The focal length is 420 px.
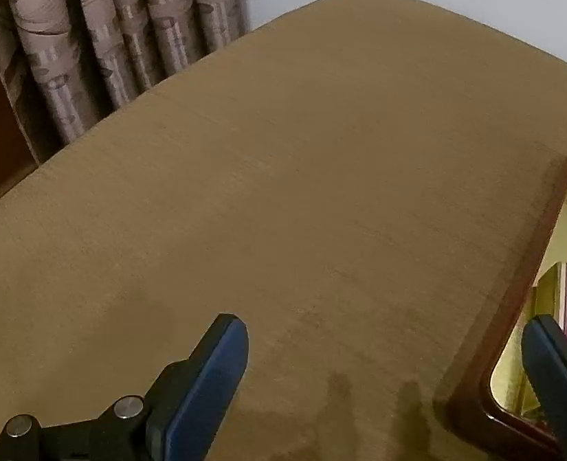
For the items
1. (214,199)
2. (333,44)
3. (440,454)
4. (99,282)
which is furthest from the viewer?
(333,44)

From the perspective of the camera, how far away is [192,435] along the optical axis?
8.0 cm

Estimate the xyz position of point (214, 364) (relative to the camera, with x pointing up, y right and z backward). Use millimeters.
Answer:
(-31, -17, -94)

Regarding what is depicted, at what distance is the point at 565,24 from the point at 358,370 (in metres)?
0.423

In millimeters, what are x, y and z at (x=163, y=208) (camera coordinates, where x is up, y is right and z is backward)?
(14, -84, -288)

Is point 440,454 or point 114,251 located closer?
point 440,454

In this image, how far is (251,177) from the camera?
0.298 meters

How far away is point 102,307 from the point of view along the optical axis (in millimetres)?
248

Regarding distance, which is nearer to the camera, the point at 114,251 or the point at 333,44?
the point at 114,251

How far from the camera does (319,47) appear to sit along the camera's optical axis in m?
0.393

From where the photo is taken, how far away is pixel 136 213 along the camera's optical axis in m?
0.288

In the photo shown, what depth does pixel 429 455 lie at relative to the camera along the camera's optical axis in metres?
0.182

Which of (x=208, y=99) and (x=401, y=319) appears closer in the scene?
(x=401, y=319)

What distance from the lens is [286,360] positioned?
0.724 feet

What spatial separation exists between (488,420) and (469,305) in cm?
8.6

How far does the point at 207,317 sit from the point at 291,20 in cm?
34.3

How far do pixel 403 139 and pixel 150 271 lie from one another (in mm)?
205

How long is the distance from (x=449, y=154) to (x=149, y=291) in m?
0.231

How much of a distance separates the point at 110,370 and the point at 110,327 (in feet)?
0.089

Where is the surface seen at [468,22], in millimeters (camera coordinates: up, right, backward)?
(247, 207, -422)

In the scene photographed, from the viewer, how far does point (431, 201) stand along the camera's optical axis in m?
0.272

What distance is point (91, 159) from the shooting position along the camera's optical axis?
325 mm

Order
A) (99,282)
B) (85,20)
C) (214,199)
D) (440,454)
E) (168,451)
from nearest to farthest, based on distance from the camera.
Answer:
(168,451), (440,454), (99,282), (214,199), (85,20)
